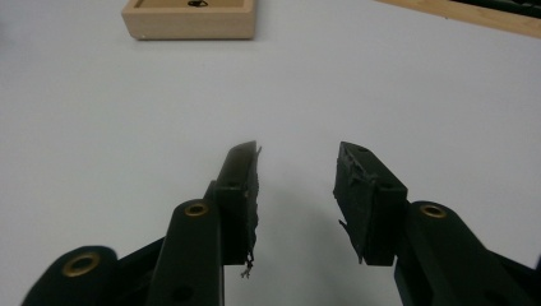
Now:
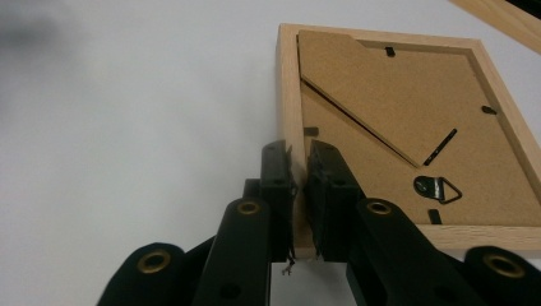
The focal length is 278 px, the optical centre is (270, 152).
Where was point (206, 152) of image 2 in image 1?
[81, 46]
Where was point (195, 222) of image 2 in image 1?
[76, 68]
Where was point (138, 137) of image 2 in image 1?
[41, 49]
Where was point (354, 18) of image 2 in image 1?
out of view
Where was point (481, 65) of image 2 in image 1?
out of view
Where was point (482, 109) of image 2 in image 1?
out of view
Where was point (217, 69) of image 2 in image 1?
[86, 18]
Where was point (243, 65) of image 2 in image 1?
[101, 14]
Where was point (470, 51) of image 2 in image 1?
out of view
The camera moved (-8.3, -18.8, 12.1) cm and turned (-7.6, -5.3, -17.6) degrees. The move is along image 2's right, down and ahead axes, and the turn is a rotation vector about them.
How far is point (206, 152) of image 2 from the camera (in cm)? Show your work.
Same point in image 1: (81, 46)
Lens distortion: small
Corrected for the turn = (81, 46) rotated by (7.6, 5.3, 17.6) degrees = (150, -42)
Parallax in y = -42 - 152 = -194 px
Pixels from centre = -42 - 152 = -194 px
Depth = (focal length * move down - pixels from centre * move ahead) / parallax = (278 * (-18.8) - (-194) * 12.1) / (-194) = (-5226.4 - (-2347.4)) / (-194) = -2879 / (-194) = 14.8 cm
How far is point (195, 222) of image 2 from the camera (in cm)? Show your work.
Same point in image 1: (76, 68)
Lens distortion: small
Corrected for the turn = (76, 68) rotated by (7.6, 5.3, 17.6) degrees = (141, -20)
Parallax in y = -20 - 222 = -242 px
Pixels from centre = -20 - 152 = -172 px
Depth = (focal length * move down - pixels from centre * move ahead) / parallax = (278 * (-18.8) - (-172) * 12.1) / (-242) = (-5226.4 - (-2081.2)) / (-242) = -3145.2 / (-242) = 13.0 cm
